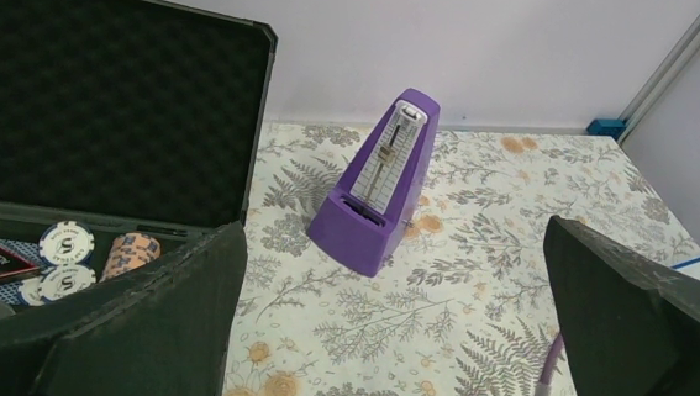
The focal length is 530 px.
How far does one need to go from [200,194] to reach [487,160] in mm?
446

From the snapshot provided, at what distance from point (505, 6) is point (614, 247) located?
0.66 m

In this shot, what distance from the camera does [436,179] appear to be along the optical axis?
0.73 m

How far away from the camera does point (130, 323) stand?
91mm

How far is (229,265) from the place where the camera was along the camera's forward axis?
13.9cm

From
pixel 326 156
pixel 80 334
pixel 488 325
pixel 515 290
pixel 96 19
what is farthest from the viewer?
pixel 326 156

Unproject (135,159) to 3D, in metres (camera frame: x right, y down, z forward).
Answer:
(-0.197, -0.036, 0.509)

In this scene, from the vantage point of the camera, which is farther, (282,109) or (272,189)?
(282,109)

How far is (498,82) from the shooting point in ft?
2.64

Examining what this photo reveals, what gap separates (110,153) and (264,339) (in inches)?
8.76

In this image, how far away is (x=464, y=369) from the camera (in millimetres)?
546

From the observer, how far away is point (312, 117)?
29.87 inches

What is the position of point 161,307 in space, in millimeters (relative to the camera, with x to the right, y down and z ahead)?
(-34, 20, 101)

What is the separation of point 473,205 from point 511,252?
83 mm

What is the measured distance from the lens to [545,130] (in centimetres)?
92.7

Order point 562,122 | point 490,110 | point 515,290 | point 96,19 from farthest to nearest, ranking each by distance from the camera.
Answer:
point 562,122, point 490,110, point 515,290, point 96,19

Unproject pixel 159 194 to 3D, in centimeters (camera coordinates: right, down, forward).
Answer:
(-17.6, -0.4, 51.4)

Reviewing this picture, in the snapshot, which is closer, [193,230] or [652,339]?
[652,339]

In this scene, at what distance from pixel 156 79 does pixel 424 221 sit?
350mm

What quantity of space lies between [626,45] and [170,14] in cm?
69.8

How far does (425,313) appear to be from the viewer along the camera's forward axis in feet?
1.90

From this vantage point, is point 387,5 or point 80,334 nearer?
point 80,334

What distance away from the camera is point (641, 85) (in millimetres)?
912
